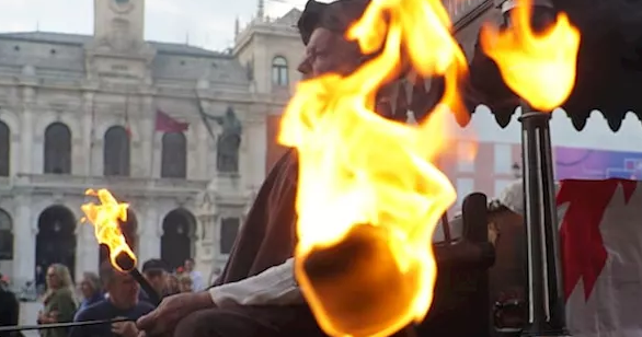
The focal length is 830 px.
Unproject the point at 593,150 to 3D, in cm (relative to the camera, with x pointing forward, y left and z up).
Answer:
(1267, -429, 30)

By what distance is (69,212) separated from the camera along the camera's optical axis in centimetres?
4818

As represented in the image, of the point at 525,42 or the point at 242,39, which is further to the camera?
the point at 242,39

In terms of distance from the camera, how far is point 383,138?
265 cm

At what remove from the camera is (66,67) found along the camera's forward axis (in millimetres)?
50768

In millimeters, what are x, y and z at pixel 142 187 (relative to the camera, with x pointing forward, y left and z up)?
(47627, 9582, -1108)

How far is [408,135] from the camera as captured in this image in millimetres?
2714

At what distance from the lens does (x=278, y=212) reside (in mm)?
2684

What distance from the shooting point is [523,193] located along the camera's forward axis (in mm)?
3769

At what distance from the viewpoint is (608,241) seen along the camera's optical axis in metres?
4.45

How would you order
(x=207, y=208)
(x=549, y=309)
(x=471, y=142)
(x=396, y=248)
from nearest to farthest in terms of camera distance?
(x=396, y=248) → (x=549, y=309) → (x=471, y=142) → (x=207, y=208)

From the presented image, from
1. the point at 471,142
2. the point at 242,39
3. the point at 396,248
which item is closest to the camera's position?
the point at 396,248

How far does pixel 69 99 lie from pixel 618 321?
47113 millimetres

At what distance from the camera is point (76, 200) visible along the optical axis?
47592 millimetres

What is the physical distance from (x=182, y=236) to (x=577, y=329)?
151 ft

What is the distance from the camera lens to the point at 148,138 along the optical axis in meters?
48.3

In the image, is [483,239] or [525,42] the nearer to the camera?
[483,239]

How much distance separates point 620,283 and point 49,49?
51.2m

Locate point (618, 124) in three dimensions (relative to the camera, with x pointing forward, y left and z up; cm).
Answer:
(481, -179, 27)

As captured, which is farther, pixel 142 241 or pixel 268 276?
pixel 142 241

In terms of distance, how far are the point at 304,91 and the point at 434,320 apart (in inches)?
33.7

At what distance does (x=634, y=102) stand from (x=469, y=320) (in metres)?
2.84

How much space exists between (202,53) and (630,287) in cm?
4960
